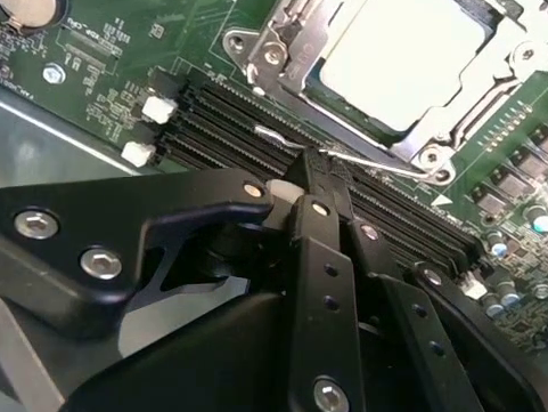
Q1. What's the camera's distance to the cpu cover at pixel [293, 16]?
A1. approximately 0.144 m

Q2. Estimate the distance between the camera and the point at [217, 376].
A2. approximately 0.066 m

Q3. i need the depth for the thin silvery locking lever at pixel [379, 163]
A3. approximately 0.177 m

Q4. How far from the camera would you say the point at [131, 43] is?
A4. approximately 0.159 m

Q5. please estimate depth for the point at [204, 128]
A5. approximately 0.172 m

